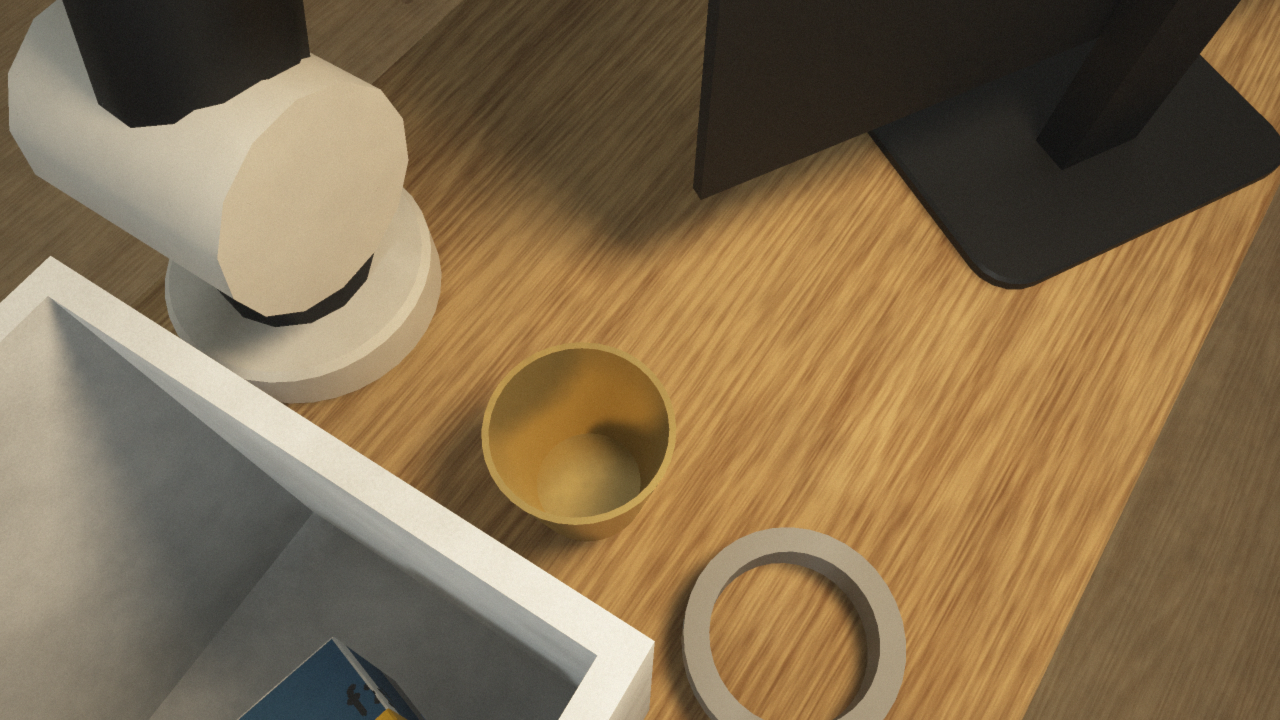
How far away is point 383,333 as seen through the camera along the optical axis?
448mm

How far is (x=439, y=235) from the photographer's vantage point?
51.3 cm

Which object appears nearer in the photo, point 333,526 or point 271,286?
point 271,286

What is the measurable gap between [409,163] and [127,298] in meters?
1.28

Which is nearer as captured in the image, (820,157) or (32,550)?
(32,550)

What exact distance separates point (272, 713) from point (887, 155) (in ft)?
1.43

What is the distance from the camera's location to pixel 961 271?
0.50 metres

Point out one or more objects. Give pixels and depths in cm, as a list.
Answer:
- cup [579,438]: 45.4 cm

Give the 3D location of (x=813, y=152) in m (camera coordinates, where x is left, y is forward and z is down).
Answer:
(-0.084, 0.425, -0.100)

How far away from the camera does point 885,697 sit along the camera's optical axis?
38.1 centimetres

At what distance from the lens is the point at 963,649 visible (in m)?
0.41

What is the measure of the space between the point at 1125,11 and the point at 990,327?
0.17 m

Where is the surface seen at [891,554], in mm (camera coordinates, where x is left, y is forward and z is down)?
(-124, 432, 96)

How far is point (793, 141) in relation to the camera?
0.41m

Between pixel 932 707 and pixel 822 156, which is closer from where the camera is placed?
pixel 932 707

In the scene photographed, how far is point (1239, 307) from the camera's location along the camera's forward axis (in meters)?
1.54

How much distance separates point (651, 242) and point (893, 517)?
0.20 meters

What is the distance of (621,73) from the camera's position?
1.857 feet
